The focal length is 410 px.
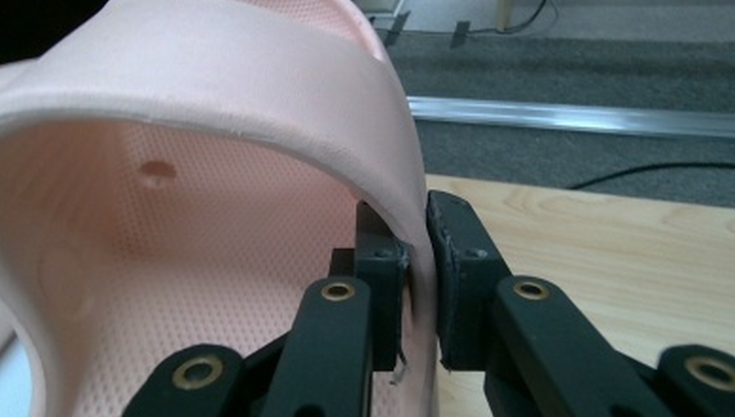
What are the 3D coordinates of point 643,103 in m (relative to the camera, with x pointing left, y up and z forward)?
(-0.781, 0.298, 1.139)

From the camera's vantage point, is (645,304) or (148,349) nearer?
(148,349)

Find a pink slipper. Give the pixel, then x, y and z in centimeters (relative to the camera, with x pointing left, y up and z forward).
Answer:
(213, 120), at (2.7, 1.5, 7.2)

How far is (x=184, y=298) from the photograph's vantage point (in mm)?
154

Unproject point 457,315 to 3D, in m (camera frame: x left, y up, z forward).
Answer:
(-0.017, -0.020, 0.077)

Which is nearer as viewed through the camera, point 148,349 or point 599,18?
point 148,349

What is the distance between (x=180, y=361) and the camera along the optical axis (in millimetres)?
58

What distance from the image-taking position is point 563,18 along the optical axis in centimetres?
138.9

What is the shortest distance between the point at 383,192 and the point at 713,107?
4.567 ft

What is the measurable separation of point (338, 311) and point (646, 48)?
154.6cm

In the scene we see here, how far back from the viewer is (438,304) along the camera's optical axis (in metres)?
0.085

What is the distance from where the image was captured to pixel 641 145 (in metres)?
1.077

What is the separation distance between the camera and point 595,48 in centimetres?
128.4

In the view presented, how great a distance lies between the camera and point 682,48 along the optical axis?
3.959ft

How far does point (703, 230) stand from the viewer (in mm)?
310

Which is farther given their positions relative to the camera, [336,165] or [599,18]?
[599,18]

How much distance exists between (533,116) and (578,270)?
99.4 centimetres

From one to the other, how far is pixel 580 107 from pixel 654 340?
3.493 feet
